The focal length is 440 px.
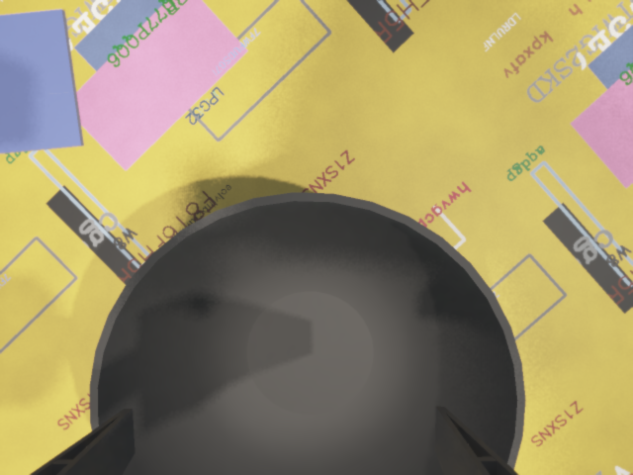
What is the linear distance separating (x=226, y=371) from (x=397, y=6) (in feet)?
0.627

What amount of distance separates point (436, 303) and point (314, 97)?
0.362ft

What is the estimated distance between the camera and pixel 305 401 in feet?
0.722

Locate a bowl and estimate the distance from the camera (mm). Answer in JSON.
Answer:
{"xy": [306, 345], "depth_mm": 217}

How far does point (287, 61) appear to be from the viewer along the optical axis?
0.209 m

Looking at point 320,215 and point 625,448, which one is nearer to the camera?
point 320,215

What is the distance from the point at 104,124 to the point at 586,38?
9.08 inches

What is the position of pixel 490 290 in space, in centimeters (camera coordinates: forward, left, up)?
(15.5, -6.1, -1.9)

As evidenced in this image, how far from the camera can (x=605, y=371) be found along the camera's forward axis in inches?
8.75

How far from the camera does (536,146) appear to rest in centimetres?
21.2

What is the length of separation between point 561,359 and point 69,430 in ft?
0.825

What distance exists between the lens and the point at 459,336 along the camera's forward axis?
0.189m

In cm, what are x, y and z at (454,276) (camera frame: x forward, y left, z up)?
(17.0, -5.3, -1.5)

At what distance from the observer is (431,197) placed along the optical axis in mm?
214

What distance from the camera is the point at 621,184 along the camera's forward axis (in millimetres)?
213

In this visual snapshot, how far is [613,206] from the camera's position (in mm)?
214

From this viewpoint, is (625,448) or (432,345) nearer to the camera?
(432,345)

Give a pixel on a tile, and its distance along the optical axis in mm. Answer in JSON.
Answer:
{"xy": [37, 83], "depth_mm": 207}

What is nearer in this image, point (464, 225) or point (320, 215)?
point (320, 215)
